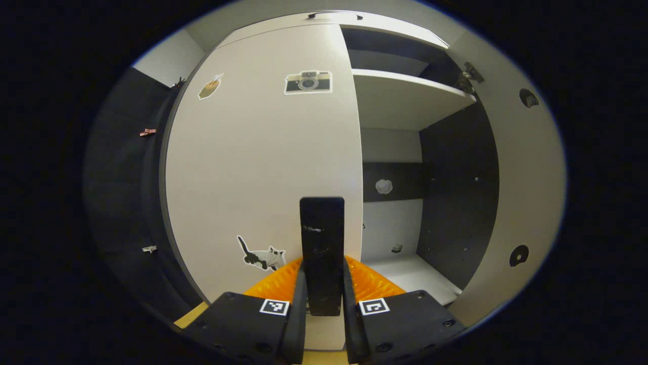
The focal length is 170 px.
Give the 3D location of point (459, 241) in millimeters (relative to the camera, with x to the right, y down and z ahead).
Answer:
(288, 138, 249)

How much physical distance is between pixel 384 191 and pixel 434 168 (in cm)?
16.6

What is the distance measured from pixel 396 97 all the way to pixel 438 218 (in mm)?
348

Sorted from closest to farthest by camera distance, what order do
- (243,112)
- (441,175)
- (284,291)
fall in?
(284,291), (243,112), (441,175)

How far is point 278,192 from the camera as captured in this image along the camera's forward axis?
0.15 meters

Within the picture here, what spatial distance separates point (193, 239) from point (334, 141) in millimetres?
222

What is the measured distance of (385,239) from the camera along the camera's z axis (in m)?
0.47

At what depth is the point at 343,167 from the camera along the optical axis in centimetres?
14.3

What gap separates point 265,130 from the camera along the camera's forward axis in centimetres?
14.3

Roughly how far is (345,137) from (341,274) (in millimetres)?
132

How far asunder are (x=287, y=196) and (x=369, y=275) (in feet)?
0.33

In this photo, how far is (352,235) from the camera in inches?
5.74

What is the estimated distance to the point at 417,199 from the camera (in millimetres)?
450

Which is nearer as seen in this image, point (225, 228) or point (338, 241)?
point (338, 241)

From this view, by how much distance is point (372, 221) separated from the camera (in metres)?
0.47

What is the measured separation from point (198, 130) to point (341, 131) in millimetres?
173

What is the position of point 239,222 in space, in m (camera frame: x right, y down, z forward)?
(-0.091, 0.043, 0.148)

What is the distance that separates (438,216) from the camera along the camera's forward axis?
35.7 cm

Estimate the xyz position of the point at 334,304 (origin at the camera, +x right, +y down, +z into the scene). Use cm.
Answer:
(0.6, 12.3, 11.1)

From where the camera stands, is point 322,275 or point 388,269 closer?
point 322,275

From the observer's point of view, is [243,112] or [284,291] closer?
[284,291]

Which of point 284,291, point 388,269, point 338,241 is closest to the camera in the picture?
point 284,291

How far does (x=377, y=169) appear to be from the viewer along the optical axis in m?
0.45
